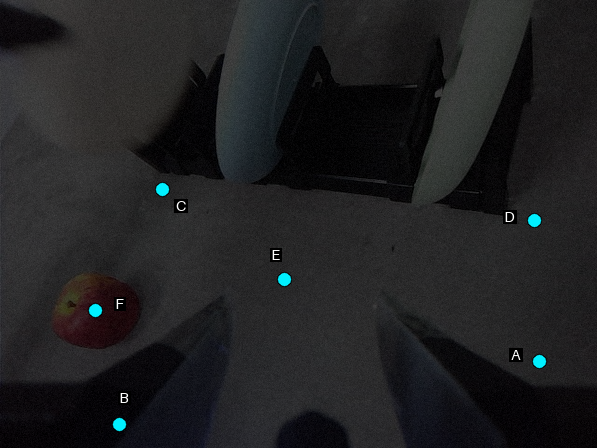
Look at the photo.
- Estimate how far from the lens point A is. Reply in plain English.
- Point A sits about 27.4 cm away.
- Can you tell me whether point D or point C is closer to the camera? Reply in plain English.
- That's point D.
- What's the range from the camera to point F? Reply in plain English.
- The camera is 38.8 cm from point F.
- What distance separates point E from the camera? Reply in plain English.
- It's roughly 38.4 cm from the lens.
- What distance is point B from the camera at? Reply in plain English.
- 6.4 cm from the camera.
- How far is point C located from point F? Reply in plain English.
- Just about 17.5 cm.
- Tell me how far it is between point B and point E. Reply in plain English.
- Straight line: 32.0 cm.
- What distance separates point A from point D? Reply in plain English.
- Looks like 10.1 cm.
